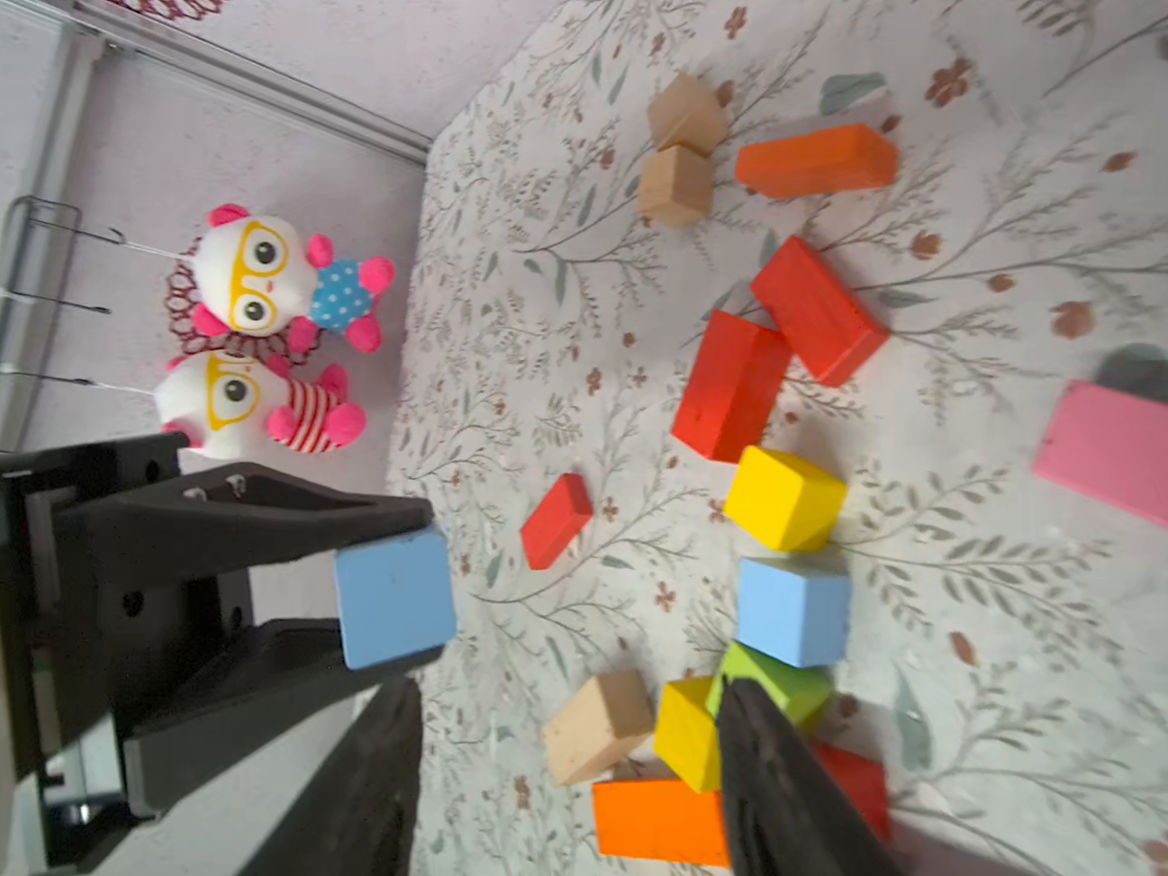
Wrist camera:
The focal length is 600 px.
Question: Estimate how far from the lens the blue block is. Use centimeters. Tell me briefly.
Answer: The distance from the camera to the blue block is 15.7 cm.

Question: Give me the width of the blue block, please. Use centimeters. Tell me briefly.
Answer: Edge to edge, the blue block spans 2.8 cm.

